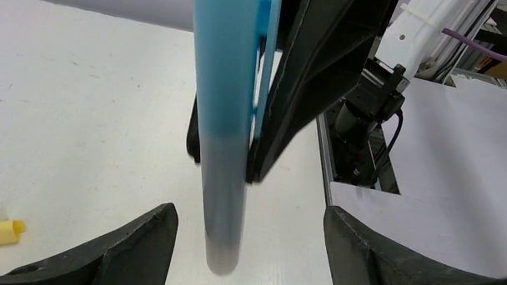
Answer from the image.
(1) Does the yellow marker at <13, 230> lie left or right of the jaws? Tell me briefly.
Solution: To center on the yellow marker at <13, 230>, the arm must translate left.
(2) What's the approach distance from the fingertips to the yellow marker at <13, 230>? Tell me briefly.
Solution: To be level with the yellow marker at <13, 230>, the gripper must still advance 3.2 in.
